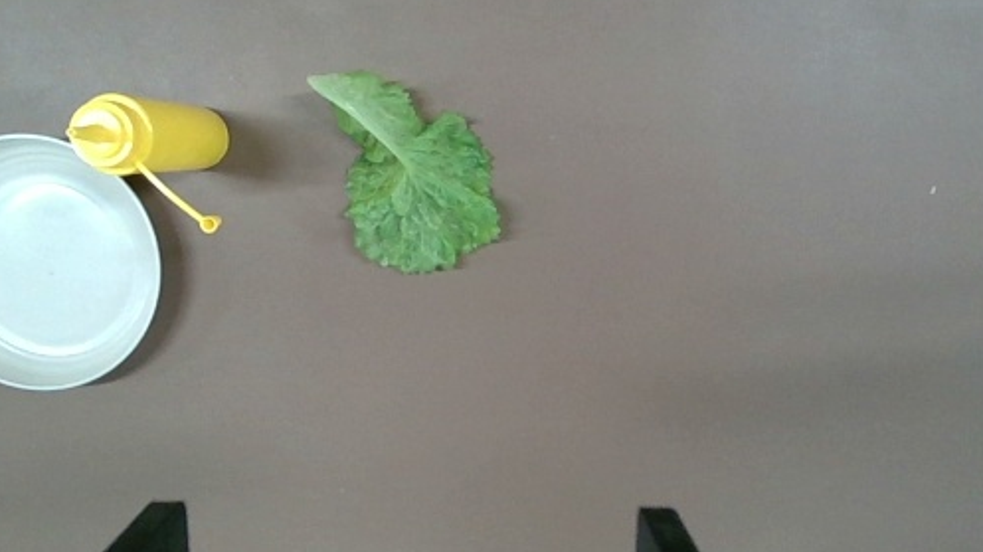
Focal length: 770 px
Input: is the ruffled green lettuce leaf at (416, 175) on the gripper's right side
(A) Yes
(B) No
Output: B
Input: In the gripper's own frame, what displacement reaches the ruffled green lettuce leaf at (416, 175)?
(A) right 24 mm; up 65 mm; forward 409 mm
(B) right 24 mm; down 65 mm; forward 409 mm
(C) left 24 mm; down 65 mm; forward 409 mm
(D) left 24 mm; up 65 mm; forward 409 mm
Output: D
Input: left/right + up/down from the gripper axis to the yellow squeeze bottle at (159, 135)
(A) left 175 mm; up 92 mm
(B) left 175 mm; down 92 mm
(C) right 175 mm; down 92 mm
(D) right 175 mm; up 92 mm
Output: A
